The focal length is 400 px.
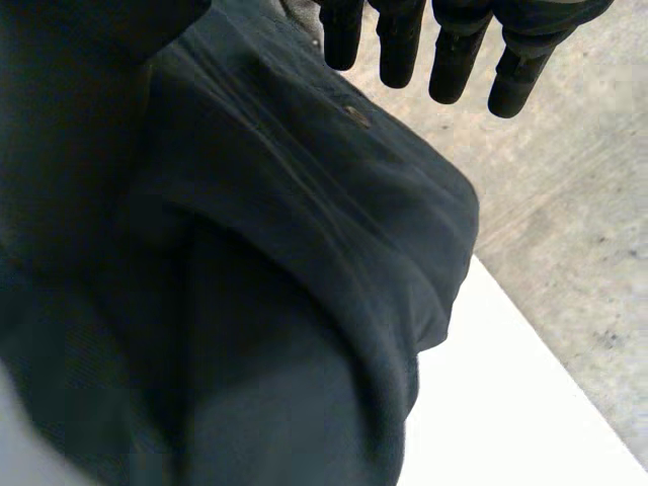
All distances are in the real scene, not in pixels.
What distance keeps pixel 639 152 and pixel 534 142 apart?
0.136m

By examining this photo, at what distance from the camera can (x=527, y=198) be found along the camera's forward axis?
24.71 inches

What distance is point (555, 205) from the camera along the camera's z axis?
1.977ft

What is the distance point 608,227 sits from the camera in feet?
1.838

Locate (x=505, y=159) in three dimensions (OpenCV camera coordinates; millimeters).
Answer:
(305, -132, 655)

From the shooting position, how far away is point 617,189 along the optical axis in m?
0.560

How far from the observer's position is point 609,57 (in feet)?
1.930

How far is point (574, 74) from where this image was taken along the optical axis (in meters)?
0.611

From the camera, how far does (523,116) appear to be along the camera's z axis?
64.6 cm

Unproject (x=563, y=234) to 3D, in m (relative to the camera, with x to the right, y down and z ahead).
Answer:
(0.362, -0.008, 0.591)

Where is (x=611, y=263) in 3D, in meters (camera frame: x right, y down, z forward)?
(0.406, 0.034, 0.552)

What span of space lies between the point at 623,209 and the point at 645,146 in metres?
0.091

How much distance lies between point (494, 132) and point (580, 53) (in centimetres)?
16.4

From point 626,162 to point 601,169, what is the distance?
2.9cm

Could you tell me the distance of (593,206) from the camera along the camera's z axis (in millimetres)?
574

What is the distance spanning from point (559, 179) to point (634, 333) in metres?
0.237

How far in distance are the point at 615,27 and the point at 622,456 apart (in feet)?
1.942

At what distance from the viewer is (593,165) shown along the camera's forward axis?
0.581 meters
